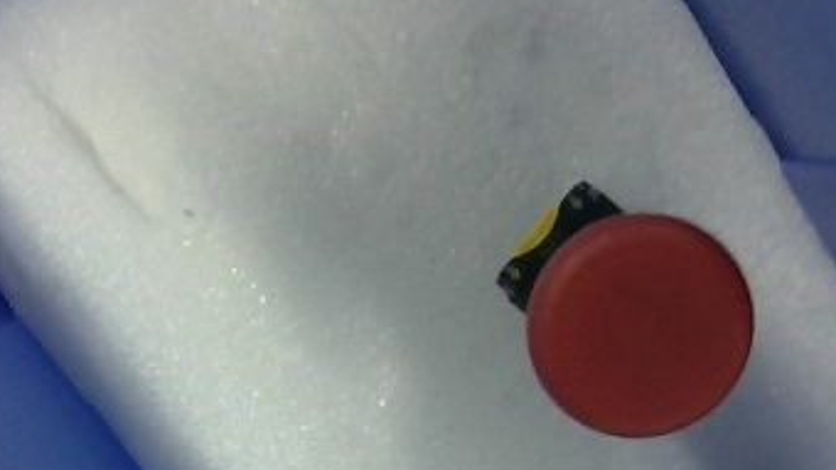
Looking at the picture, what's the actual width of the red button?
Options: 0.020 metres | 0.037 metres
0.037 metres

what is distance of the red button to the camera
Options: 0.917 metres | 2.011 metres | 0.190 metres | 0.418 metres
0.190 metres

